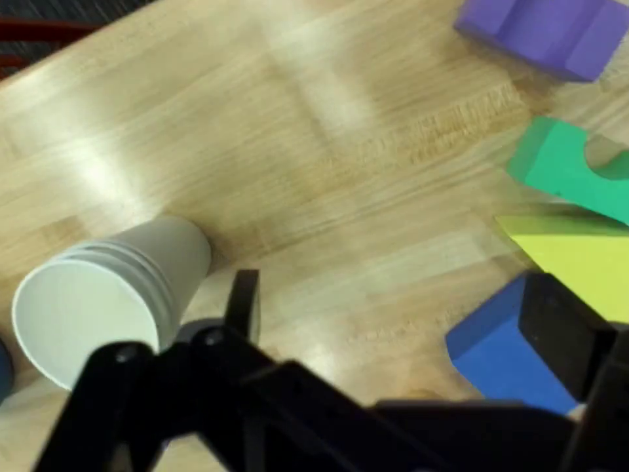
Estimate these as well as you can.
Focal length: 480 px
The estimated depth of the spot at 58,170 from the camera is 34.0cm.
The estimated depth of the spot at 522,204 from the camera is 30.7cm.
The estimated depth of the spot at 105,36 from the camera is 30.9cm.
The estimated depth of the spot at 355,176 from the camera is 31.5cm.
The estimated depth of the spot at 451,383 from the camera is 35.3cm.
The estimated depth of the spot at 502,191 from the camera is 30.6cm.
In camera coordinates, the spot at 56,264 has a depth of 22.8cm.
